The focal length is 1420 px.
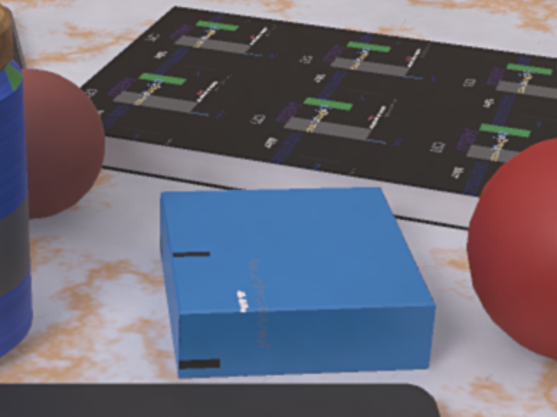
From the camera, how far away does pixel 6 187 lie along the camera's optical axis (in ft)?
1.39

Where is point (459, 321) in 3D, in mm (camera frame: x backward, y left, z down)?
(-488, -62, 39)

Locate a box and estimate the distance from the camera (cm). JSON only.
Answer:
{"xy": [291, 283], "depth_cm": 45.5}

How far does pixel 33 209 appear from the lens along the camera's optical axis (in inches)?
20.55

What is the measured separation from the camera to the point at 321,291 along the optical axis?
1.483 feet

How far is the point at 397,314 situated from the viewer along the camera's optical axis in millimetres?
448

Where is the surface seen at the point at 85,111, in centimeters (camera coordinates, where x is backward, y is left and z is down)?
(-52.3, 7.1, -3.6)

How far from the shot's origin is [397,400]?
0.42 metres

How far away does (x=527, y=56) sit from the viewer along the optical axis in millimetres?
680

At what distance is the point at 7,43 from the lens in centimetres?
41.5

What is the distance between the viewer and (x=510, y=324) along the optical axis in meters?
0.45

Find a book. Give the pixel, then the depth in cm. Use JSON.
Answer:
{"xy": [346, 110], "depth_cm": 61.1}
